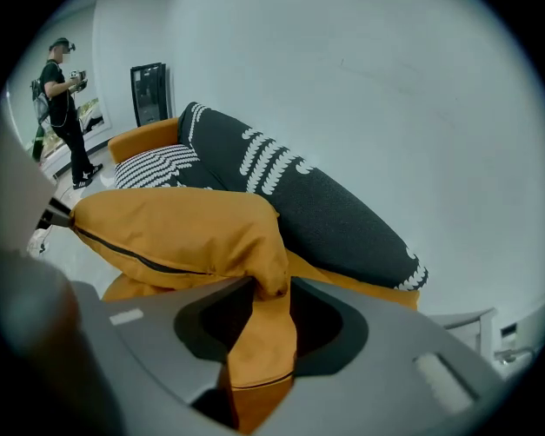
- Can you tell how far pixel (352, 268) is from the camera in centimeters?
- 34.2 cm.
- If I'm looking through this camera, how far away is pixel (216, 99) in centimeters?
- 54.2 cm.
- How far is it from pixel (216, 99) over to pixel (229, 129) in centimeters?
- 29.1 cm.
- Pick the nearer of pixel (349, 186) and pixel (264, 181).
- Pixel (349, 186).
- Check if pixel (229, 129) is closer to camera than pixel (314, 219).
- No.
